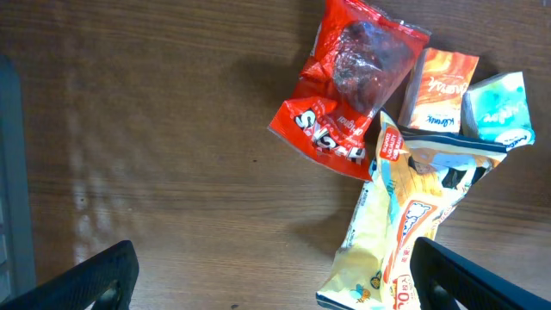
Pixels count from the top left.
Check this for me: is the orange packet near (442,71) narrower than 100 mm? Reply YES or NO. YES
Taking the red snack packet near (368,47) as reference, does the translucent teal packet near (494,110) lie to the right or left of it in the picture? right
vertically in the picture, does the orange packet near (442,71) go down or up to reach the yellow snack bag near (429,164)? down
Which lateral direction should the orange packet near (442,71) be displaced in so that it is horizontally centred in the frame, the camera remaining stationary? left
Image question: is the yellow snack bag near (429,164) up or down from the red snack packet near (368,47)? down
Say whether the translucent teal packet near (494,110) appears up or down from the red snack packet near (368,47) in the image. down
